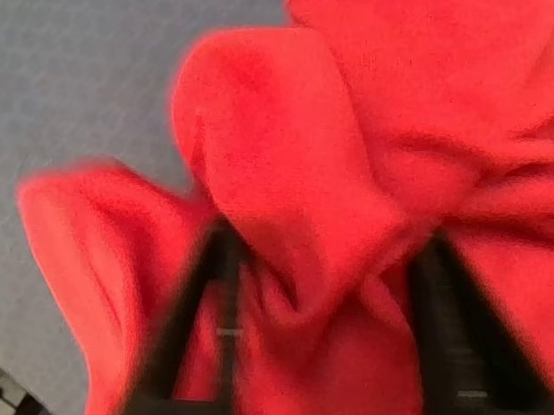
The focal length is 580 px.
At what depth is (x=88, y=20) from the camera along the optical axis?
7.41 inches

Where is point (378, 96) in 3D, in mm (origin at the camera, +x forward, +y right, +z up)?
(136, 23, 25)

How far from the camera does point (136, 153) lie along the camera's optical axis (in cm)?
19.0

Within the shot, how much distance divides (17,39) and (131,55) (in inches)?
1.50

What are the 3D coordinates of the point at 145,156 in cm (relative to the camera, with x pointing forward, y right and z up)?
(19.0, -4.3, 1.6)

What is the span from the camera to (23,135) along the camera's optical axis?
0.193 metres

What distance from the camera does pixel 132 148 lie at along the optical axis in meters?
0.190

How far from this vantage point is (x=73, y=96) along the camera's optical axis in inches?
7.49

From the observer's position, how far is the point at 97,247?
15.3 cm

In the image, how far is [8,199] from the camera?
0.195m

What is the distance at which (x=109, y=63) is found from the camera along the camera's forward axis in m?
0.189

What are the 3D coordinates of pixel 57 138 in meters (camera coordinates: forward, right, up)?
(0.192, -0.073, 0.022)

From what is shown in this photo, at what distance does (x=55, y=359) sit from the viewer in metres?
0.201
